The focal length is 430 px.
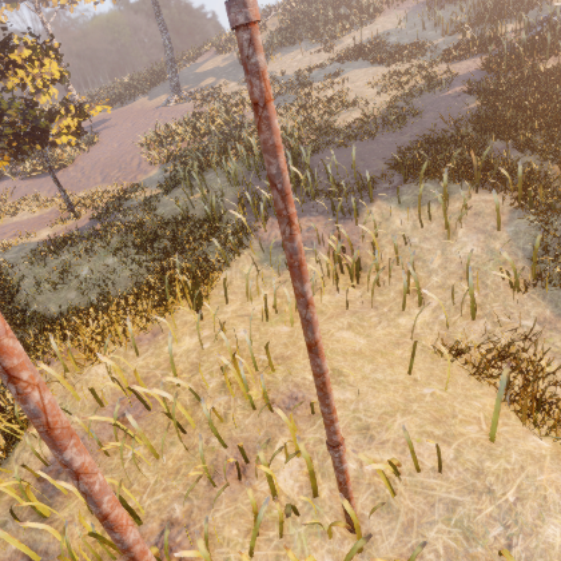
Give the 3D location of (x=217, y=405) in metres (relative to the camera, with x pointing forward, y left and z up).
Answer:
(7.18, 1.08, -2.14)

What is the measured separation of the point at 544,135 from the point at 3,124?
59.4ft

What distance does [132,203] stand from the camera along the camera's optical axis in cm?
1769

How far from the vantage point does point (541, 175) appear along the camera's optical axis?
432 inches

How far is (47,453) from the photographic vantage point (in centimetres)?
729

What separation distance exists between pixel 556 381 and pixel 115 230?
44.2 ft

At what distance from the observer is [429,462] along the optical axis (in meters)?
5.59

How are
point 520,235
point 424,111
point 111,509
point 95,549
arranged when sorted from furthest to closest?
point 424,111 > point 520,235 > point 95,549 > point 111,509

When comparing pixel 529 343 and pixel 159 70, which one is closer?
pixel 529 343

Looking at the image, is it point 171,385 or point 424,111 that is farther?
point 424,111

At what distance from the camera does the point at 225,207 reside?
13.9 m

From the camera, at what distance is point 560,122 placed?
12.2 m

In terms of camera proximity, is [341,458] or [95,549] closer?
[341,458]

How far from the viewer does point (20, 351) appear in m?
2.18

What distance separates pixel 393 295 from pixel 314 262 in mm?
2350

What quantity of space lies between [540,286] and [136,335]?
28.3ft

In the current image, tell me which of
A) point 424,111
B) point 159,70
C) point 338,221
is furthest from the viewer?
point 159,70

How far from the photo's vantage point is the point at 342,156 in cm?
1520

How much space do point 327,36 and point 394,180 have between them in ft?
75.1

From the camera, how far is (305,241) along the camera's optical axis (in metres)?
11.8

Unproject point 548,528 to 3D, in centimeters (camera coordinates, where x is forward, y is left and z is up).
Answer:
(464, -297, -275)

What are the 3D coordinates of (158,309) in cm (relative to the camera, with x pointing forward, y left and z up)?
(1018, 293, -71)

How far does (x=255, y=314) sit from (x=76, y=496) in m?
5.07
